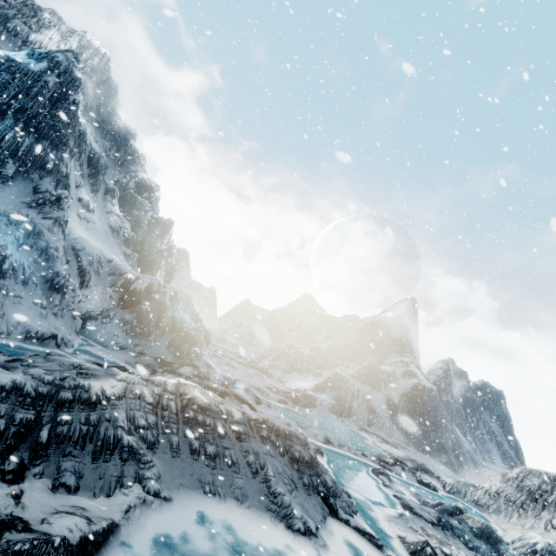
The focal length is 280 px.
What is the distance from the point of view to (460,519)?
13.0m

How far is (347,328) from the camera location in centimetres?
7669

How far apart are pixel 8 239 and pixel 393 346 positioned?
218 ft

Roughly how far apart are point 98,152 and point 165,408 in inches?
1303

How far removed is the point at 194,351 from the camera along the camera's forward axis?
67.8 ft

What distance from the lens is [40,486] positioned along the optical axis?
471cm

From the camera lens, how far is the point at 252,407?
17.4m

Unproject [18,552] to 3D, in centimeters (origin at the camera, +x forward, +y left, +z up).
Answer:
(312, 291, -309)

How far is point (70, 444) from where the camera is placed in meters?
5.49

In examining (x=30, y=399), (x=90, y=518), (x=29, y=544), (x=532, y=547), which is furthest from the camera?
(x=532, y=547)

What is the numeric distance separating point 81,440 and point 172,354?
1444 cm

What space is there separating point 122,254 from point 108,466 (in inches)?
1090

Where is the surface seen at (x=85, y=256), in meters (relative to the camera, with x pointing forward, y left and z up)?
(18.66, 12.91, 1.43)

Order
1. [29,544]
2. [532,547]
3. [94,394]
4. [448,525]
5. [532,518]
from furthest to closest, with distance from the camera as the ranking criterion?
[532,518]
[532,547]
[448,525]
[94,394]
[29,544]

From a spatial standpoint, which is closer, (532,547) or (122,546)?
(122,546)

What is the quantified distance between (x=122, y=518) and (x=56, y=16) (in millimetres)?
48055

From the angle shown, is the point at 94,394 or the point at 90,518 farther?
the point at 94,394

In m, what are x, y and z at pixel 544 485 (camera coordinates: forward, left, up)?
(21.17, -20.28, -15.78)

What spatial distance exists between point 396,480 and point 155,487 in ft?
62.1

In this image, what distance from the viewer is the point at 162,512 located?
5.72 meters

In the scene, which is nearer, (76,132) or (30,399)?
(30,399)

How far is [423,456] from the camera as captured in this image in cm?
3603

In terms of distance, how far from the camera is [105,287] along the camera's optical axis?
758 inches
